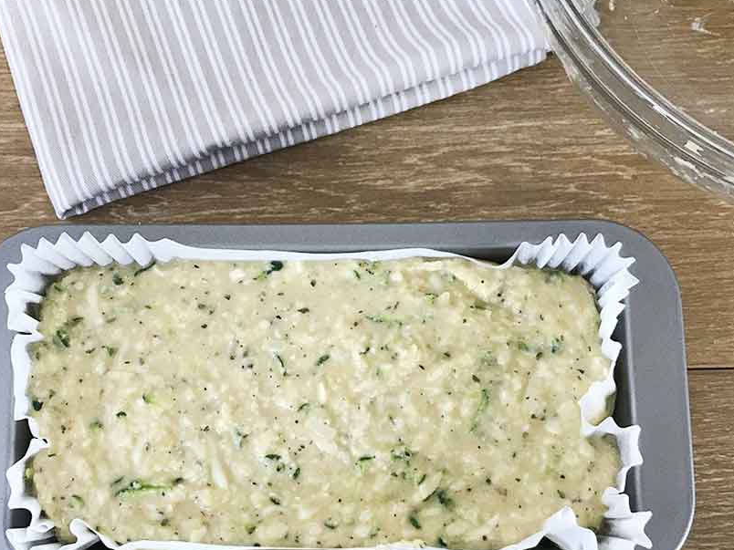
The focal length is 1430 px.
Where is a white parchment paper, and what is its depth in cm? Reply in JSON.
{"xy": [162, 251], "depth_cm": 55.5}
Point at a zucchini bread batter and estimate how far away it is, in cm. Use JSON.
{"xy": [316, 402], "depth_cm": 54.5}
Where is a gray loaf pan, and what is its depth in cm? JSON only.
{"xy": [490, 243], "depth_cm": 55.3}
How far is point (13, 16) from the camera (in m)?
0.593
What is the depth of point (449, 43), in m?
0.588
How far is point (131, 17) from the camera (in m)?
0.595
